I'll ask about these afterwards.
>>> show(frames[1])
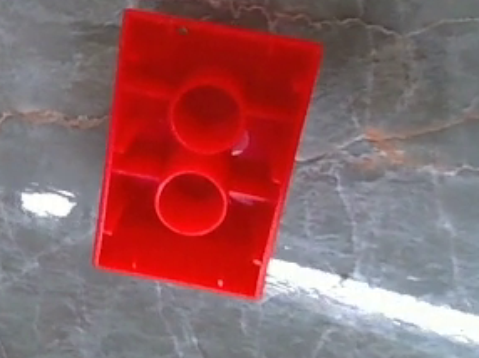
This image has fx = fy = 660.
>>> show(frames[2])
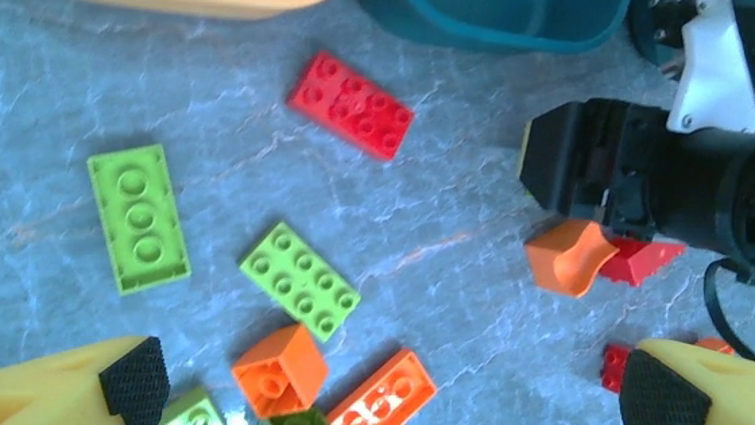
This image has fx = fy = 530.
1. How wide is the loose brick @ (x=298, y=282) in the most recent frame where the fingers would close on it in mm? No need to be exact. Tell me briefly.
I'd estimate 33 millimetres.
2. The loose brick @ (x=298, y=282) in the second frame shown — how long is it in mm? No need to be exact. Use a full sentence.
I make the loose brick @ (x=298, y=282) in the second frame shown about 64 millimetres.
